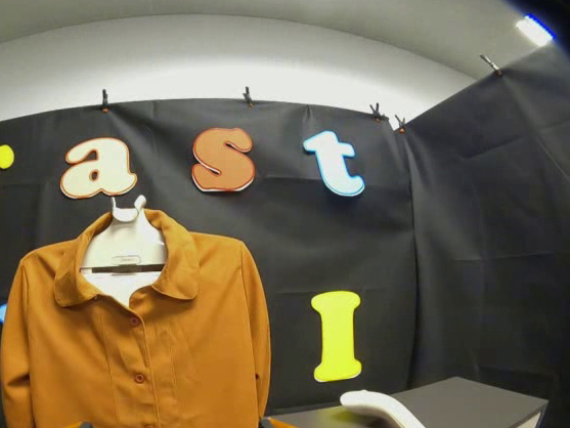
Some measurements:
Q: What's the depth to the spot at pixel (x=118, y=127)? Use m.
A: Around 1.036 m
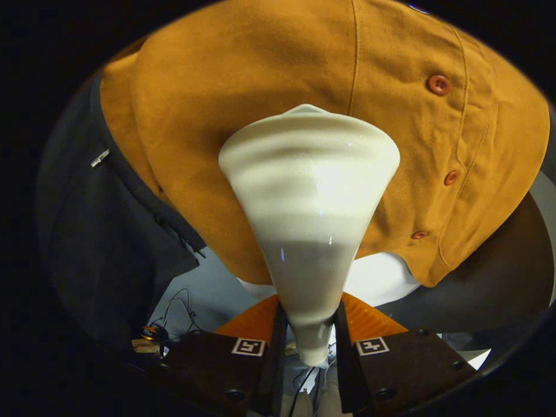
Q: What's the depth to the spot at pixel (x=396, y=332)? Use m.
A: Around 0.063 m
